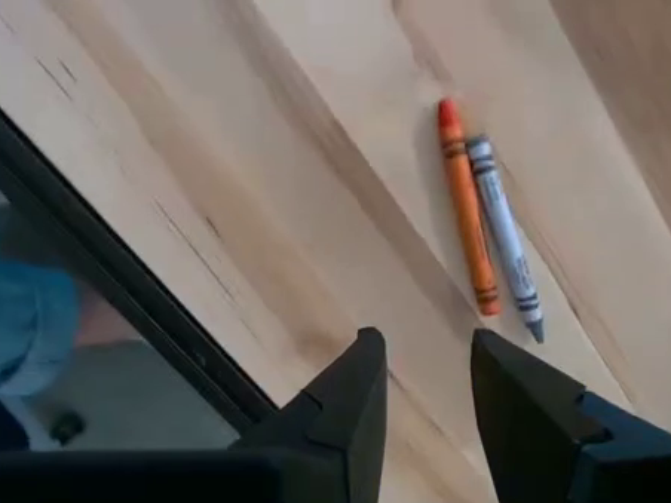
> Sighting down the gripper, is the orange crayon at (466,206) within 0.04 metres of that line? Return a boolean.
true
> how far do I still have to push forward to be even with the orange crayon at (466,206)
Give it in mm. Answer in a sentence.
The gripper's remaining advance to be level with the orange crayon at (466,206) is 88 millimetres.
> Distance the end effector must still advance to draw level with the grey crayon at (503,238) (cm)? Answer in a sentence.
In the gripper's forward direction, the gap from the tips to the grey crayon at (503,238) measures 8.8 centimetres.
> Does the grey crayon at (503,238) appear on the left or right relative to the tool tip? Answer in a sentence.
Measured against the claw, the grey crayon at (503,238) lies right.
